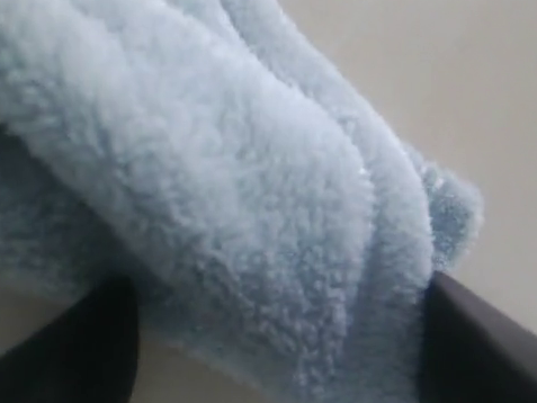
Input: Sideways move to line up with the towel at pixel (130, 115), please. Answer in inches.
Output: left: 1.0 inches
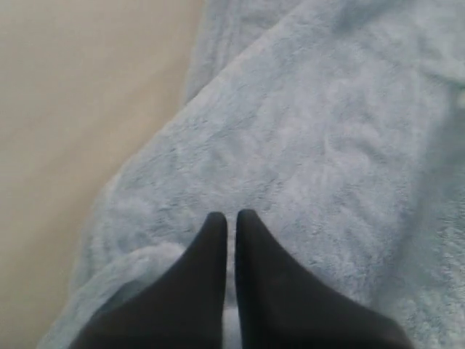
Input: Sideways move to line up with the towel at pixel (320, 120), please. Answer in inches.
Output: right: 2.4 inches
